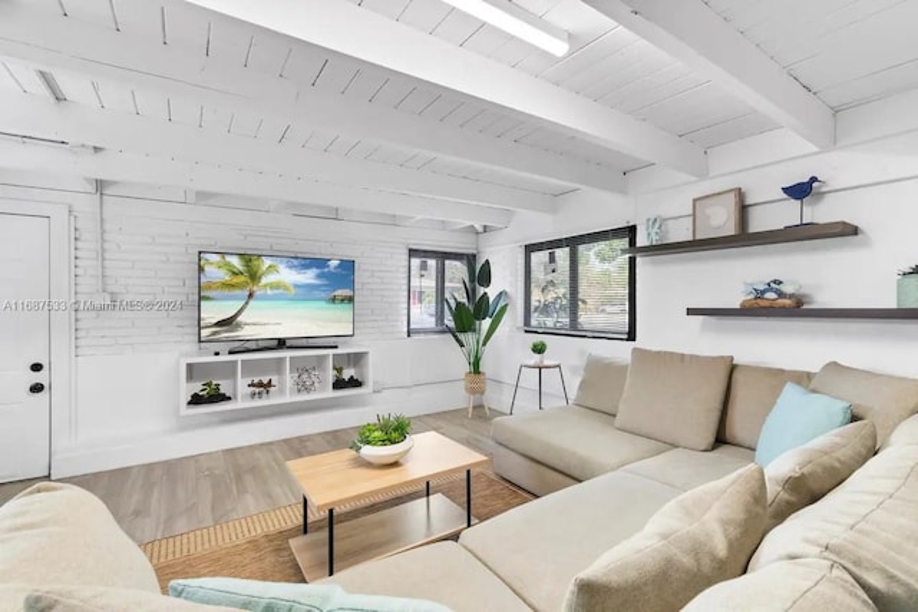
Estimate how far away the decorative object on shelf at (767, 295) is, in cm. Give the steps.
Edges: (741, 300), (803, 300)
Physical size ≈ 38.3 cm
Size in the image = 803 - 741 = 62 px
Focal length ≈ 420 px
Distance from the camera = focal length · physical size / size in the image = 420 · 38.3 / 62 = 259.5 cm
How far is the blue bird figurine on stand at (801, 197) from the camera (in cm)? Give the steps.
Edges: (812, 175), (811, 224)
Physical size ≈ 28.4 cm
Size in the image = √((812 - 811)² + (224 - 175)²) = 49 px
Distance from the camera = focal length · physical size / size in the image = 420 · 28.4 / 49 = 243.4 cm
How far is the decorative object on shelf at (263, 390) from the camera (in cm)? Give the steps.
Edges: (246, 386), (276, 386)
Physical size ≈ 28.5 cm
Size in the image = 276 - 246 = 30 px
Distance from the camera = focal length · physical size / size in the image = 420 · 28.5 / 30 = 399.0 cm
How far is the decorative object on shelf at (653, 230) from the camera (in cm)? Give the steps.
Edges: (654, 216), (653, 244)
Physical size ≈ 22.0 cm
Size in the image = √((654 - 653)² + (244 - 216)²) = 28 px
Distance from the camera = focal length · physical size / size in the image = 420 · 22.0 / 28 = 330.0 cm
